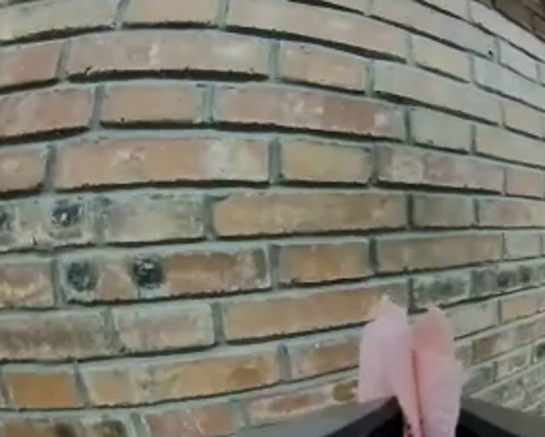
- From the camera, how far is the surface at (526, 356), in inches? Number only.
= 14.8
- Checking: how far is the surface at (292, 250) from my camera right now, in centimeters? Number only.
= 34.2
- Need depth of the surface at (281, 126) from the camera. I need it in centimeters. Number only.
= 34.4
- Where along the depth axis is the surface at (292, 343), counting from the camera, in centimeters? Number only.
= 34.0
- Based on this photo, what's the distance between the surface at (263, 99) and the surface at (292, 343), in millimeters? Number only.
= 283
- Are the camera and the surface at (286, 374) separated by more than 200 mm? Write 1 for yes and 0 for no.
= 1
